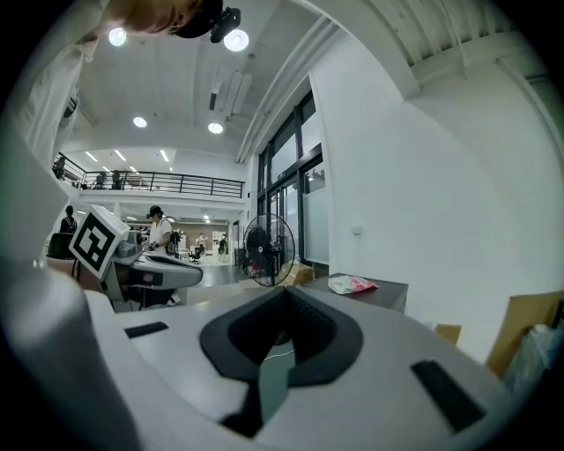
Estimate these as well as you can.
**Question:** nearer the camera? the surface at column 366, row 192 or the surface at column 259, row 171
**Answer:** The surface at column 366, row 192.

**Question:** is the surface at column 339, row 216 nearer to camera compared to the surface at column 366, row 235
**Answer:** No.

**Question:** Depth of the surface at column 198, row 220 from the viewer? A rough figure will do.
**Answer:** 5.5 m.

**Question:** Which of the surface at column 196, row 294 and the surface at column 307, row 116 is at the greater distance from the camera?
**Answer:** The surface at column 307, row 116.

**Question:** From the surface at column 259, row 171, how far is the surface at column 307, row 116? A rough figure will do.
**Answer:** 2.7 m.

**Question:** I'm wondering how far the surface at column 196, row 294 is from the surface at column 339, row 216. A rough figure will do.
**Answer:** 2.9 m.

